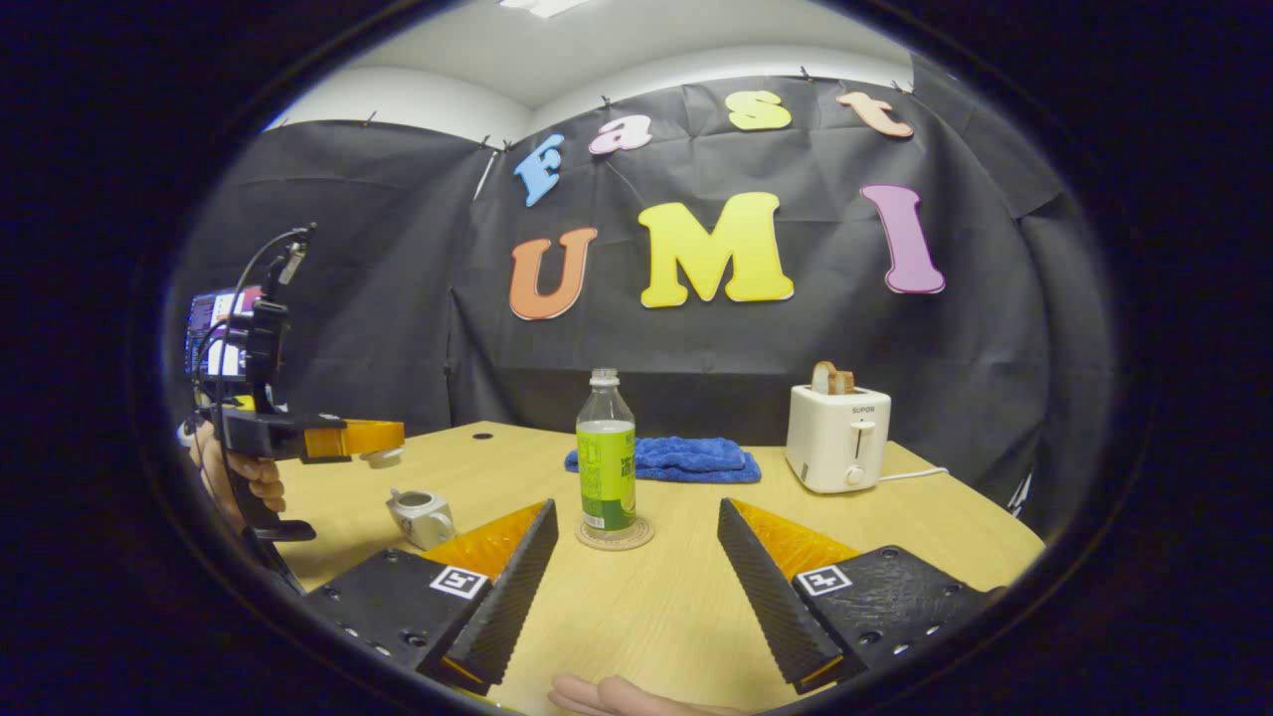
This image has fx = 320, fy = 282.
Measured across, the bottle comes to 5.5cm.
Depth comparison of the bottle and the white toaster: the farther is the white toaster.
